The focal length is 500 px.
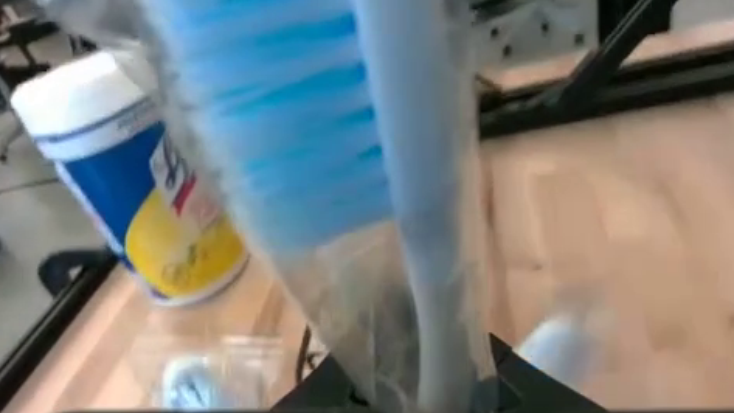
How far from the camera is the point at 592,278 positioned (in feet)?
1.262

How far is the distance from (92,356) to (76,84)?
0.245 m

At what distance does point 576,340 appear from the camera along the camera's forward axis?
0.339 metres

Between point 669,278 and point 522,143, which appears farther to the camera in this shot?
point 522,143

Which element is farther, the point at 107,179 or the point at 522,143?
the point at 522,143

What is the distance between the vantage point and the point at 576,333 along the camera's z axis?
1.128 ft

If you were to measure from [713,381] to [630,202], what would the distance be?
196 millimetres

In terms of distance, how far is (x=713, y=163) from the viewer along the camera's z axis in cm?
47.0

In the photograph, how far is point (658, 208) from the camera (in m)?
0.435

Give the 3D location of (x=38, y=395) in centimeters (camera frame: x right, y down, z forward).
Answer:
(-28.8, 16.5, 42.7)

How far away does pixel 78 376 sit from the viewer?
17.15 inches

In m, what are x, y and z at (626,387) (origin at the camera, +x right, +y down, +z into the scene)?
(0.157, 0.109, 0.300)

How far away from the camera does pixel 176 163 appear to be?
42.7cm

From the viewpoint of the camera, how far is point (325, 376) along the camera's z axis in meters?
0.065

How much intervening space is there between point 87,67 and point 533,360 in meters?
0.400

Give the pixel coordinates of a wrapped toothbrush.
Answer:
(396, 185)

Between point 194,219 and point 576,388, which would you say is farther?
point 194,219

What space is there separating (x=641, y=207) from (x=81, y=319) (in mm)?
556
